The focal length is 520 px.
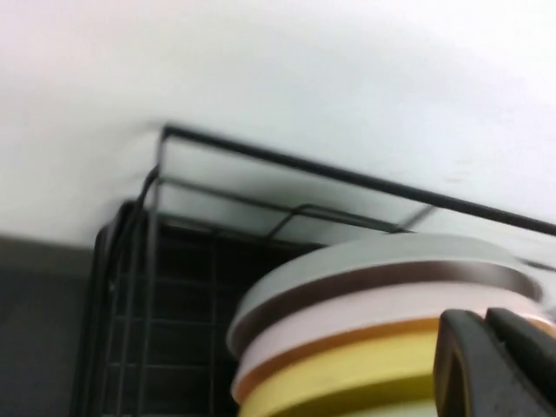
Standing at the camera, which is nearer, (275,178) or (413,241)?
(413,241)

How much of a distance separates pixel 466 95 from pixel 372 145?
6.7 centimetres

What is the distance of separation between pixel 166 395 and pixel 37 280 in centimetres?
12.6

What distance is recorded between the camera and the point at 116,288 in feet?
1.223

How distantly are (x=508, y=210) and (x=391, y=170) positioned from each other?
121 mm

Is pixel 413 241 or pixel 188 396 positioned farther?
pixel 188 396

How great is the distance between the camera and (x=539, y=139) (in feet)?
1.186

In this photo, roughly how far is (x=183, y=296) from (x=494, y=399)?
34.0cm

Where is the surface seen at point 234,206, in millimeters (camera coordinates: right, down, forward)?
(-31, -8, 404)

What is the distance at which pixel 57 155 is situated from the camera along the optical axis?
0.354 metres

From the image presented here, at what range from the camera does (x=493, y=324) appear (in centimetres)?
10.2

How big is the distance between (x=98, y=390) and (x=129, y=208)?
131mm

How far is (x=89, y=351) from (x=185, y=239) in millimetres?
111

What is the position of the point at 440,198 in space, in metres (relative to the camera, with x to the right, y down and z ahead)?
(0.127, -0.014, 0.406)

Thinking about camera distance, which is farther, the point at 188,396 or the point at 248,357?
the point at 188,396

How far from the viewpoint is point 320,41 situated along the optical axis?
279 mm

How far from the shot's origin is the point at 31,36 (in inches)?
10.59

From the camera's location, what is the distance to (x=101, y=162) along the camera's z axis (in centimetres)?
36.3

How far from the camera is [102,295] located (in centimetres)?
37.6

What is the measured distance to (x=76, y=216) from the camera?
1.347 feet

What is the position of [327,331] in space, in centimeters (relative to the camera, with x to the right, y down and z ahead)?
(2.5, 5.3, 24.3)
